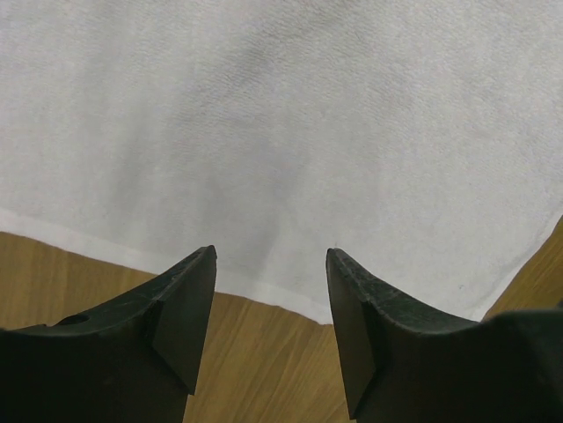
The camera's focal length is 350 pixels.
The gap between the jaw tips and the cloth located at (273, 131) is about 6.8 centimetres.
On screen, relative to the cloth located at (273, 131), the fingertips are lower.
